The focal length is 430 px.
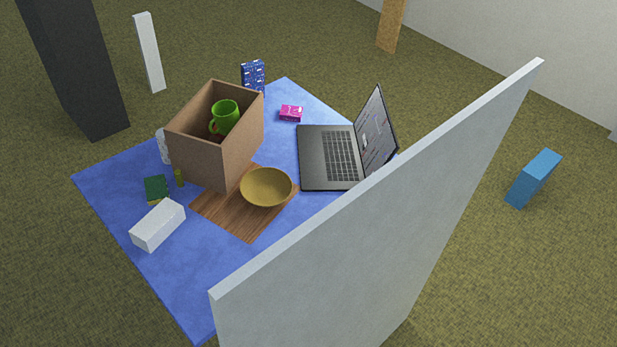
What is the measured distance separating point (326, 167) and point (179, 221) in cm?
53.8

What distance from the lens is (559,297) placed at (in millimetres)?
2281

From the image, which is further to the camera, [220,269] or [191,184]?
[191,184]

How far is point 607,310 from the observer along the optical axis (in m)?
2.247

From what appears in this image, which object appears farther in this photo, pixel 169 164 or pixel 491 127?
pixel 169 164

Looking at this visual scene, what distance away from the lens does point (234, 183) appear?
1.454 m

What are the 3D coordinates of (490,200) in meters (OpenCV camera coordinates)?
(1.164, 0.173, 2.726)

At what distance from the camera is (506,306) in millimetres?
2226

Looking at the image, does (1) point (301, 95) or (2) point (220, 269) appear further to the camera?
(1) point (301, 95)

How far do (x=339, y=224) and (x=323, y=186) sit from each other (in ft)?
2.389

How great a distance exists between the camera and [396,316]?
1.864m

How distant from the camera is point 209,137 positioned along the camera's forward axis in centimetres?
160.3

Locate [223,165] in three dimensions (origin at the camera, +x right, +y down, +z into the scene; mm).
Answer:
(-264, -24, 1315)

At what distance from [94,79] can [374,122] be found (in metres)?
1.920

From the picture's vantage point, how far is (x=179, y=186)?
4.665 ft

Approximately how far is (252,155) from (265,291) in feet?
2.994

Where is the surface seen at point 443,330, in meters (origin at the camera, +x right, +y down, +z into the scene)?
(0.669, 0.780, 2.110)

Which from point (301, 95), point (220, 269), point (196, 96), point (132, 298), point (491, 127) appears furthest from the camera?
point (132, 298)

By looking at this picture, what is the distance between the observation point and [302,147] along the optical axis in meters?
1.584

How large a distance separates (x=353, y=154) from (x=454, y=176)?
0.520m

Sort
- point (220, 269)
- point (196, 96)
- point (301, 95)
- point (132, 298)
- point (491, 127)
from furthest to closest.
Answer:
point (132, 298) > point (301, 95) > point (196, 96) > point (220, 269) > point (491, 127)

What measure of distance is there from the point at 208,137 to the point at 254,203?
1.218ft

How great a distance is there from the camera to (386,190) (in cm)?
80.3
